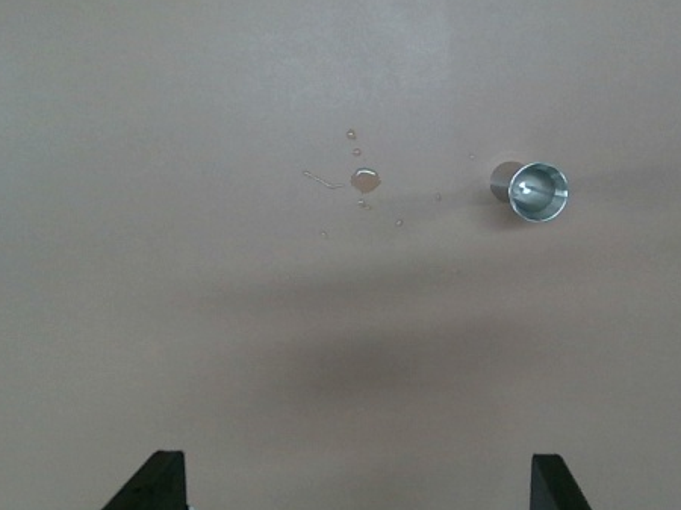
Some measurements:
- What distance is the small steel cup located at 537,192 from the camera at?
1: 19 in
2: 10 in
- 1: 19 in
- In terms of distance from the camera, does the surface at 144,429 exceed the surface at 621,138?
1: No
2: Yes
- 2: Yes
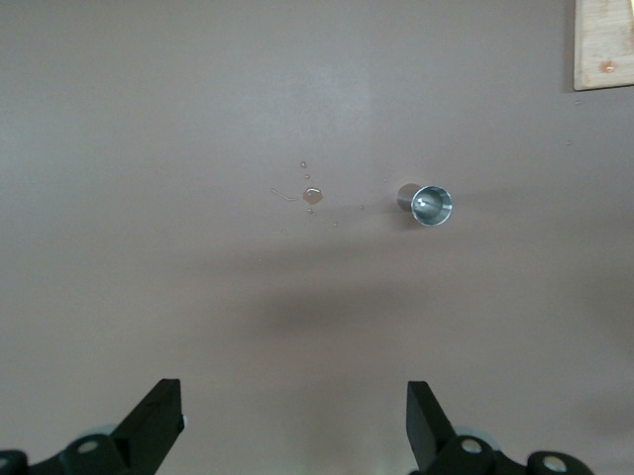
- What distance is the small steel jigger located at 431,205 from the camera at?
1: 19 in
2: 9 in
3: 40 in
4: 4 in
- 1: 19 in
- In terms of distance from the camera, does the surface at 188,451 exceed the surface at 319,107?
1: No
2: Yes
- 2: Yes
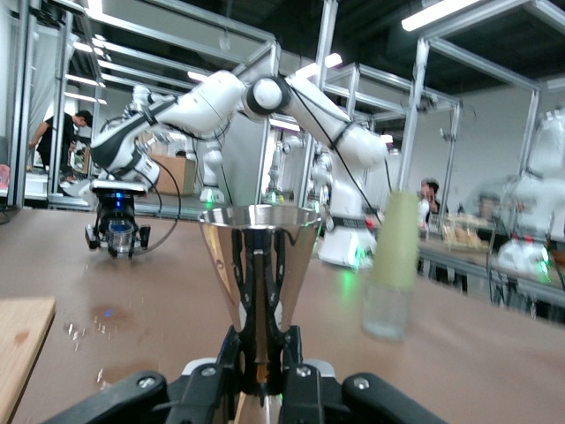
- What distance is the cup located at 258,243 from the camera at?
1: 4 in
2: 7 in
3: 11 in
4: 3 in
- 1: 4 in
- In terms of distance from the camera, does the surface at 304,328 exceed the surface at 550,290?
1: Yes
2: No
- 2: No
